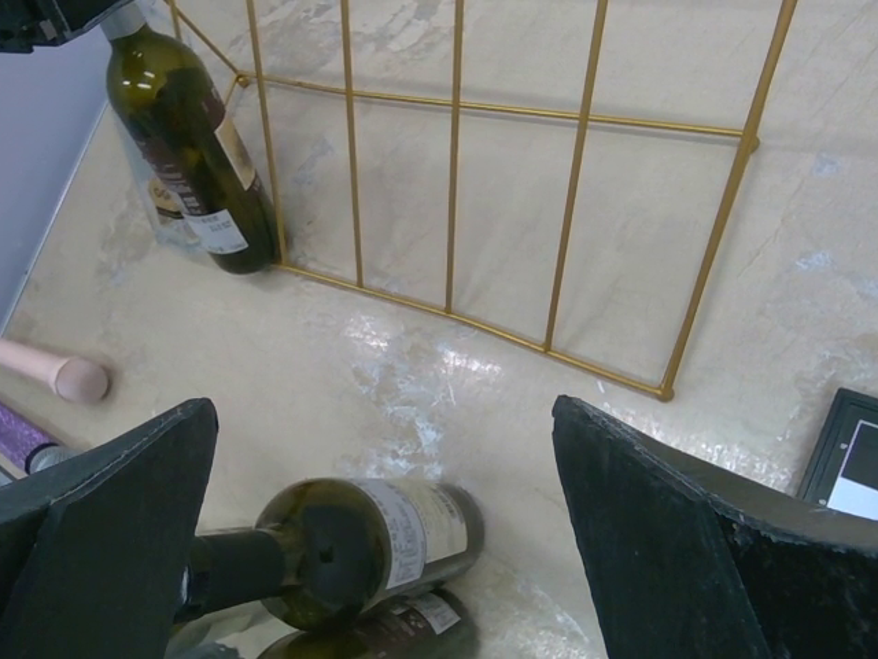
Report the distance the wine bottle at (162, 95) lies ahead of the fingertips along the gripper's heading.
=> Around 0.339 m.
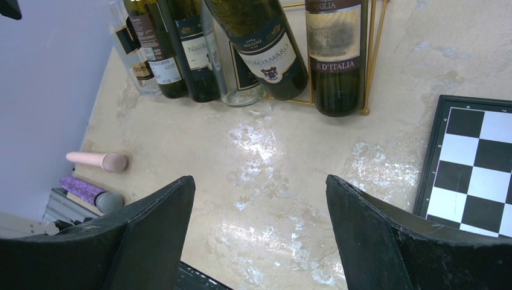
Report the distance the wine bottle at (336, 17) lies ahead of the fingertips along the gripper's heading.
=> Around 0.232 m.
